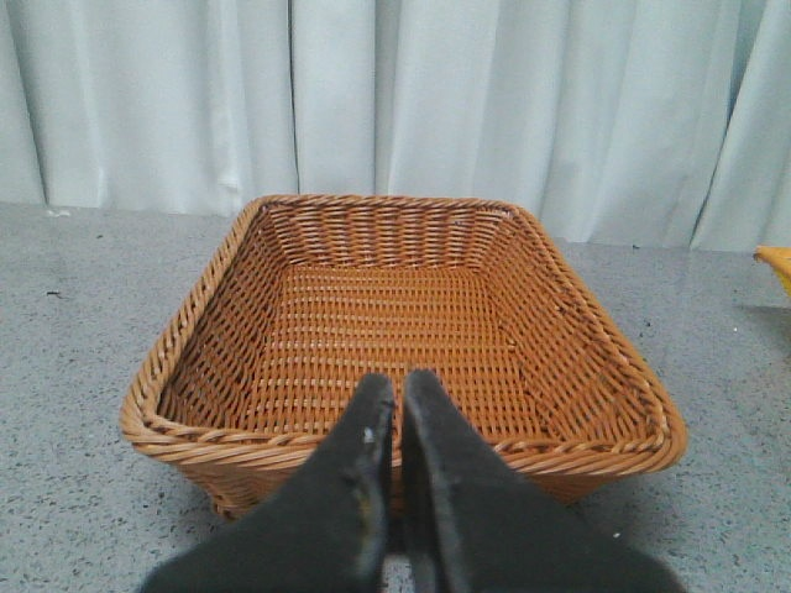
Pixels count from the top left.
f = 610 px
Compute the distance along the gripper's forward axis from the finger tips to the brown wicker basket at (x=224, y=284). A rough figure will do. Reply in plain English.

Along the gripper's pointing direction, the brown wicker basket at (x=224, y=284) lies ahead of the fingertips by 0.26 m.

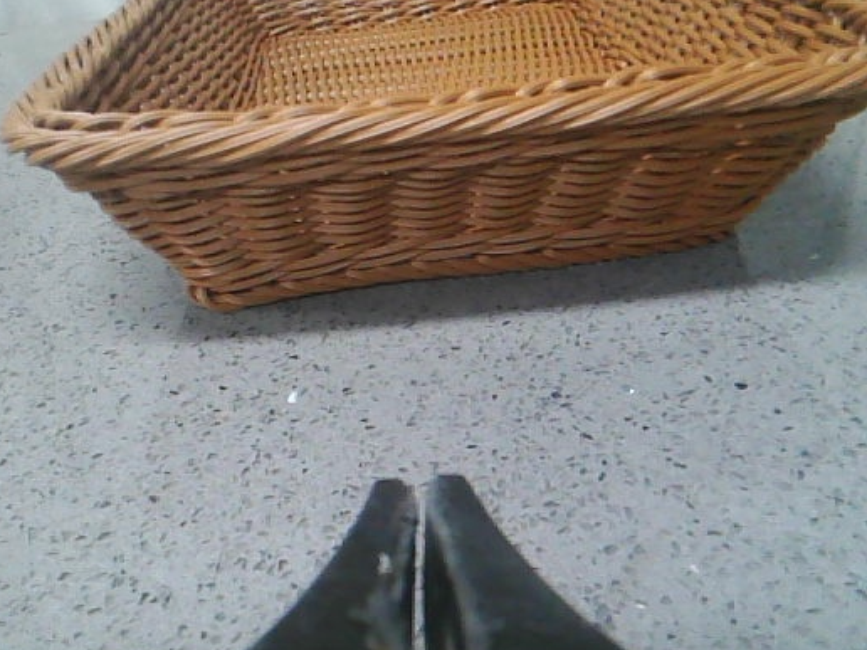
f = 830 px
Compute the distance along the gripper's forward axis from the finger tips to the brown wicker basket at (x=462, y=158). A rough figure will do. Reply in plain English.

Along the gripper's pointing direction, the brown wicker basket at (x=462, y=158) lies ahead of the fingertips by 0.11 m.

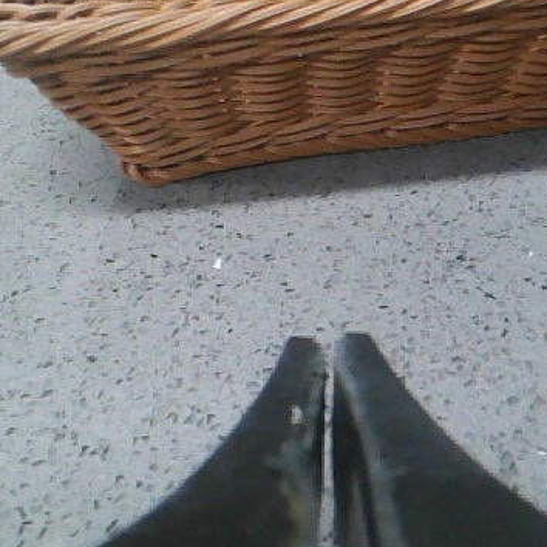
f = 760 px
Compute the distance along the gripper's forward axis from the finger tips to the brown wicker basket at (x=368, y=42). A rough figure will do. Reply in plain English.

Along the gripper's pointing direction, the brown wicker basket at (x=368, y=42) lies ahead of the fingertips by 0.11 m.

